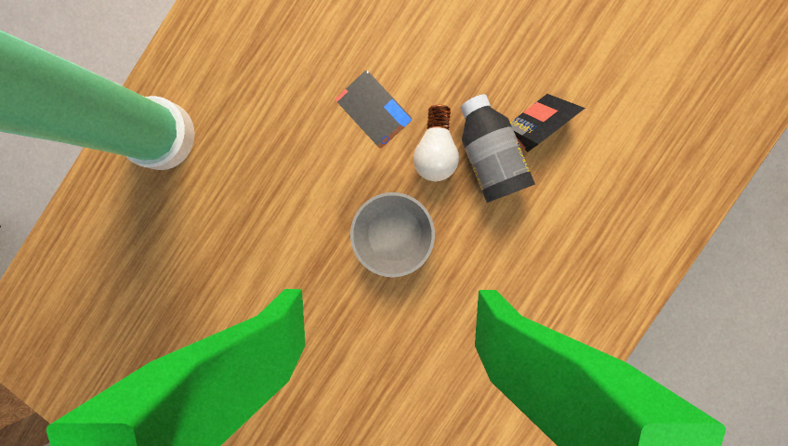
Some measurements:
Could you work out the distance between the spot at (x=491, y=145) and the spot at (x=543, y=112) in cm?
9.0 cm
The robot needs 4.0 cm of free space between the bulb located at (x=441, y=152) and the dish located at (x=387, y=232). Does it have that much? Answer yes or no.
No
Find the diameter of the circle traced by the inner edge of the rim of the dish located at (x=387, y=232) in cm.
8.5 cm
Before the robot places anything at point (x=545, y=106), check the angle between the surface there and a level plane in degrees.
40°
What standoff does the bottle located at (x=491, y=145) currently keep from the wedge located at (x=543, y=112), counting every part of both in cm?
1.3 cm
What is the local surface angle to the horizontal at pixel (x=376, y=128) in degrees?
0°
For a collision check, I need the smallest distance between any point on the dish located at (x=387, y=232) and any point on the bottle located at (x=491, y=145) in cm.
6.4 cm
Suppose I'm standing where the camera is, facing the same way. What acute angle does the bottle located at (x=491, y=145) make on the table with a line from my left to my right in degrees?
69°
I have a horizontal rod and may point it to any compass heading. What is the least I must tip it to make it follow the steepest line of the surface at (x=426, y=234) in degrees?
71°
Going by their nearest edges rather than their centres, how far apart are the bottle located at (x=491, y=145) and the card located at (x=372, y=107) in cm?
6.0 cm
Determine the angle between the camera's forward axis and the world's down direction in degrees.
5°
